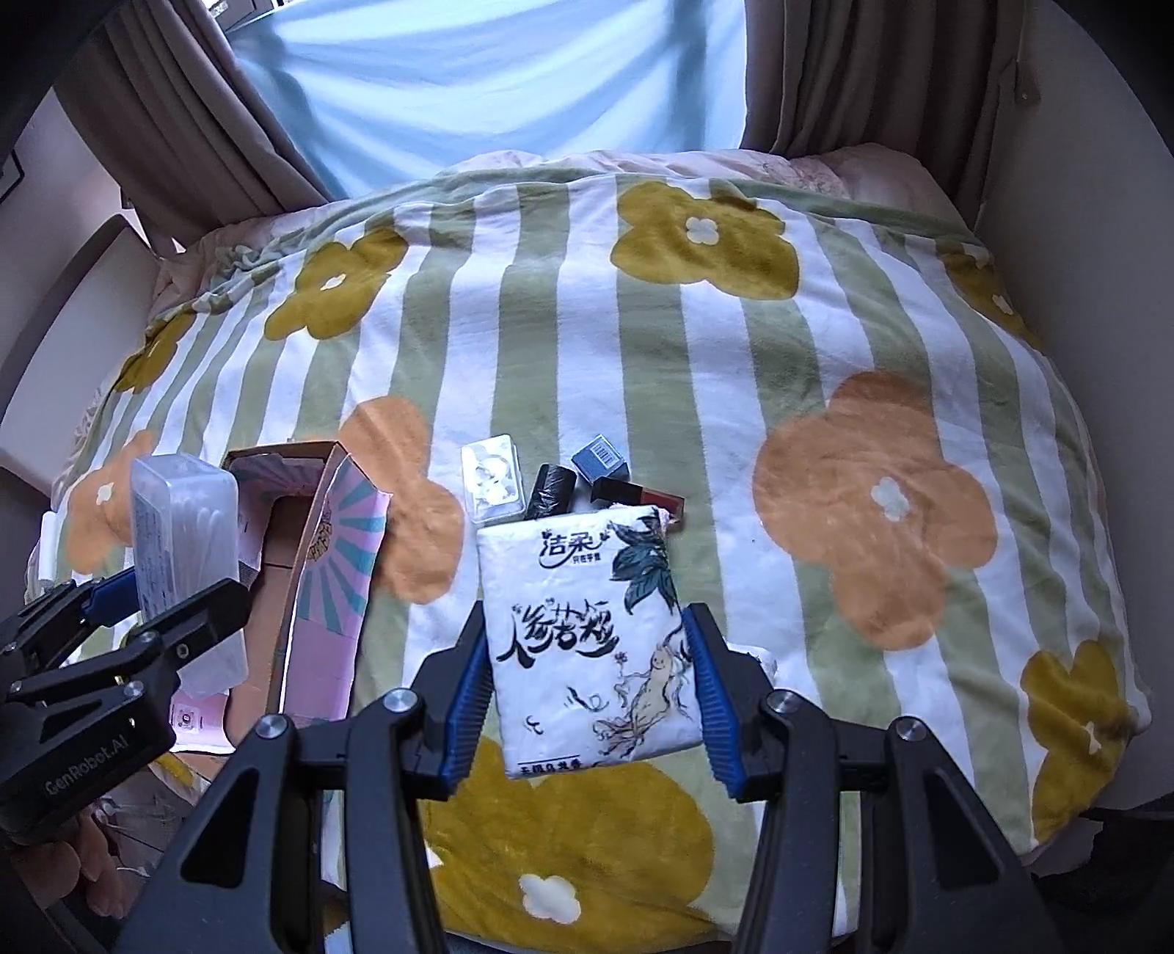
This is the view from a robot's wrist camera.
Suppose the wrist-camera picture is spun 180 degrees. Of the white tissue pack @ (595, 646) or the black roll @ (552, 490), which ends up closer to the image's top?
the white tissue pack
Trimming the picture strip by strip from its bottom, does the black roll @ (552, 490) survive longer than the white tissue pack @ (595, 646)?
yes
A rangefinder aimed at the black roll @ (552, 490) accidentally measured the white tissue pack @ (595, 646) instead. Is the resulting reading for the black roll @ (552, 490) too high or too low?
too low
Would an on-camera flash light the black roll @ (552, 490) more strongly than the white tissue pack @ (595, 646)?
no
